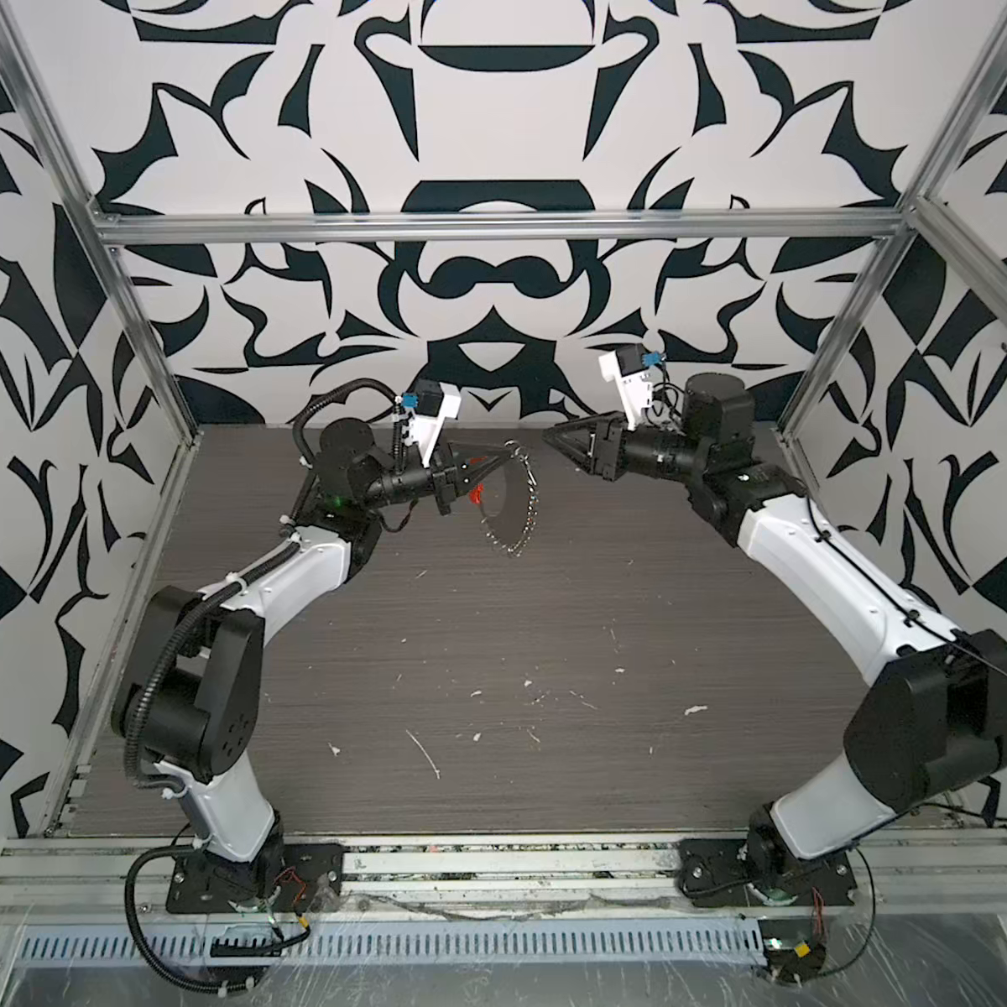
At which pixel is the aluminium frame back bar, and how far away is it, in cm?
(873, 226), 97.8 cm
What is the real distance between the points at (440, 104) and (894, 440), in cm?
84.1
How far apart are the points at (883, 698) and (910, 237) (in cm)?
82.2
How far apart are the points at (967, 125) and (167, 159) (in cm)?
108.5
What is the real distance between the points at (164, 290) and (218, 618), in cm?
76.5
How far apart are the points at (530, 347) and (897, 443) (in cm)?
60.9
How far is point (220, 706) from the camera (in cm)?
47.2
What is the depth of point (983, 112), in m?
0.828
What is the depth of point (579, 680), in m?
0.916
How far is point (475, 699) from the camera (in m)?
0.899
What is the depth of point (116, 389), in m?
1.055
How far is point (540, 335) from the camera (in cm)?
114.2
